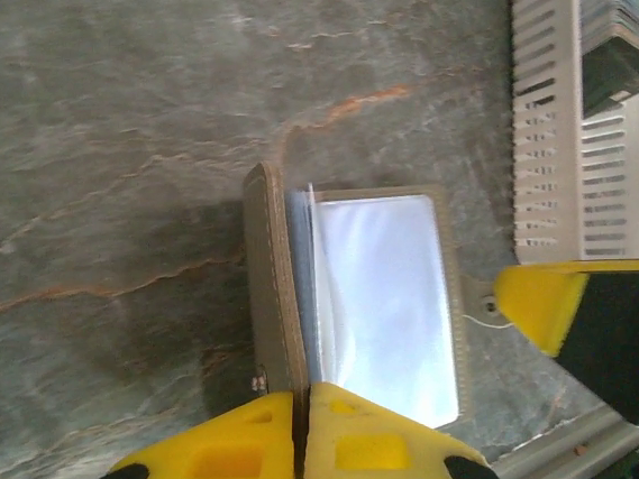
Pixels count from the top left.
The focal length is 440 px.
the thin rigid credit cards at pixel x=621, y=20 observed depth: 226 millimetres
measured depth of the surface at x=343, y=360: 162 millimetres
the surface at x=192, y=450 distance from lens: 65 millimetres
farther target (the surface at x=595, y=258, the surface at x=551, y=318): the surface at x=595, y=258
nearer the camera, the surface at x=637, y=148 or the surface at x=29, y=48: the surface at x=29, y=48
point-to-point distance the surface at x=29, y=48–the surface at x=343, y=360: 139 millimetres
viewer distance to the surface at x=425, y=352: 182 millimetres
